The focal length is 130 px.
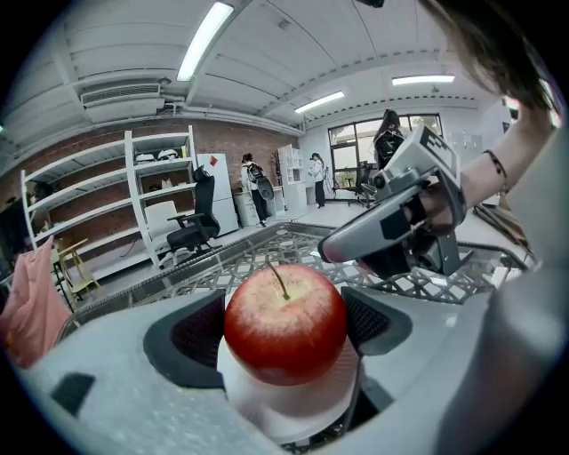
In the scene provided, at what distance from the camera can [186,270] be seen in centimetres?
22.8

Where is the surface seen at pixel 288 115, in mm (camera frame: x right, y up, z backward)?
(110, 3320, -3393)

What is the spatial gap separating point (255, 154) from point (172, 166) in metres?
2.164

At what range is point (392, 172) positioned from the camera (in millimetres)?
127

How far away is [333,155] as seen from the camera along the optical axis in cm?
432.0

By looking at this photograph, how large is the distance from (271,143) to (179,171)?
2724 millimetres

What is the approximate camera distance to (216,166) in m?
2.112

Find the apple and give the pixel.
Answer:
(285, 321)

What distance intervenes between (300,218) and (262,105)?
9.914ft

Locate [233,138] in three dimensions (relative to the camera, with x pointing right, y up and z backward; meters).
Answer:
(-1.257, 2.119, -2.832)

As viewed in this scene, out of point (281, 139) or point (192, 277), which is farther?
point (281, 139)

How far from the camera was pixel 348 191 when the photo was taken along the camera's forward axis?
429.8 cm

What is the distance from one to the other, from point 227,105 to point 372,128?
13.681 ft

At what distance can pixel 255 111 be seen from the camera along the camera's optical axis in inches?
115.18

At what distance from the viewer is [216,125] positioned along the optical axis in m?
2.466

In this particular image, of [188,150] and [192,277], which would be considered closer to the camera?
[192,277]

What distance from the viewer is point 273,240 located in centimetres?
34.8

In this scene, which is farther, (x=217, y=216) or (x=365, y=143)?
(x=365, y=143)
